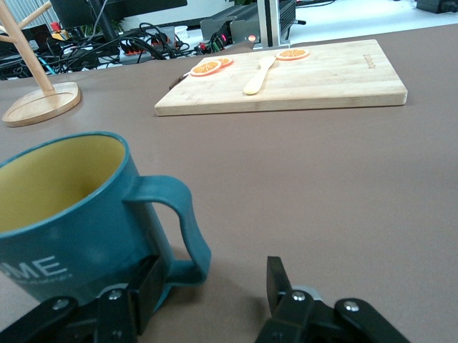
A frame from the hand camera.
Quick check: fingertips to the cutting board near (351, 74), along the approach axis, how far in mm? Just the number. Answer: 234
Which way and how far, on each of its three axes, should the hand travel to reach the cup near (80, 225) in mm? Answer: left by 52 / up by 45 / back by 47
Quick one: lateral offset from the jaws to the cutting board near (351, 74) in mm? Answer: right by 175
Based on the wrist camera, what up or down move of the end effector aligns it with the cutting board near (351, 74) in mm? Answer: up by 181
